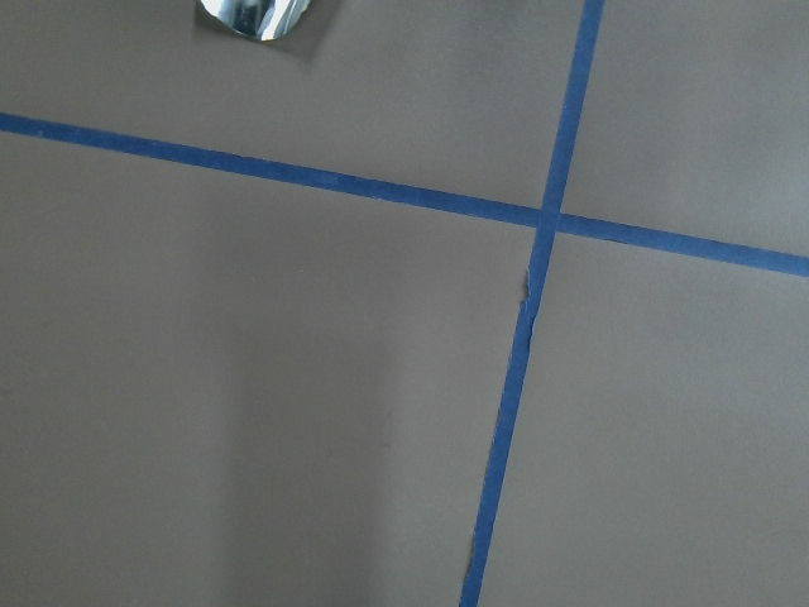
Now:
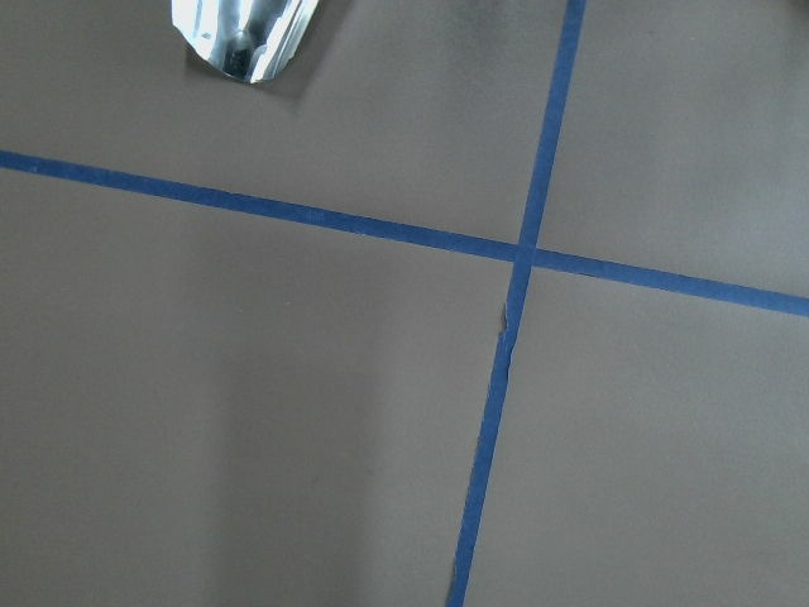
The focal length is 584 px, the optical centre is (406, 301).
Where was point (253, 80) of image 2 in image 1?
[264, 37]
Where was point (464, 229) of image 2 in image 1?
[485, 193]
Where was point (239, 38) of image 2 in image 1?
out of view
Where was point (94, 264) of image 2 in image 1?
[102, 231]
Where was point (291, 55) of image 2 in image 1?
[303, 9]
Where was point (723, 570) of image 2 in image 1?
[753, 549]
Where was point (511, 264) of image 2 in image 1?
[533, 230]
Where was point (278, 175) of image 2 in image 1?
[291, 137]
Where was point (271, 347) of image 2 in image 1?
[284, 316]
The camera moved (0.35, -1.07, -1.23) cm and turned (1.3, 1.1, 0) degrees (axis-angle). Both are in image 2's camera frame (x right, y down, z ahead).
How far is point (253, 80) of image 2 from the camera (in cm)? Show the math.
Match in image 1: (264, 37)
Lens distortion: small
Without the rotation = (264, 37) rotated by (-1.3, -1.1, 0) degrees = (254, 52)
Disparity in y = 52 - 80 = -28 px
Pixels from centre = 52 - 301 = -249 px
Depth = (focal length × move down - pixels from centre × move ahead) / disparity = (584 × (-1.07) - (-249) × (-1.23)) / (-28) = (-624.88 - 306.27) / (-28) = -931.15 / (-28) = 33.3 cm
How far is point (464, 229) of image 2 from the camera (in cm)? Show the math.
Match in image 1: (485, 193)
Lens distortion: small
Without the rotation = (485, 193) rotated by (-1.3, -1.1, 0) degrees = (473, 207)
Disparity in y = 207 - 229 = -22 px
Pixels from centre = 207 - 301 = -94 px
Depth = (focal length × move down - pixels from centre × move ahead) / disparity = (584 × (-1.07) - (-94) × (-1.23)) / (-22) = (-624.88 - 115.62) / (-22) = -740.5 / (-22) = 33.7 cm
